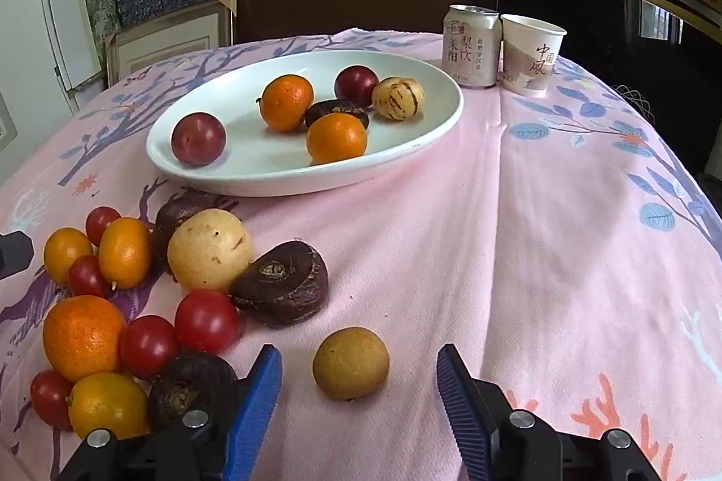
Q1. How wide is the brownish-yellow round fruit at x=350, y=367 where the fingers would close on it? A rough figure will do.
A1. Close to 3 centimeters.

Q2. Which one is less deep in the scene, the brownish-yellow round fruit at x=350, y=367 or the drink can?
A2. That's the brownish-yellow round fruit.

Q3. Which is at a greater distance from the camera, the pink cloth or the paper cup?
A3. the paper cup

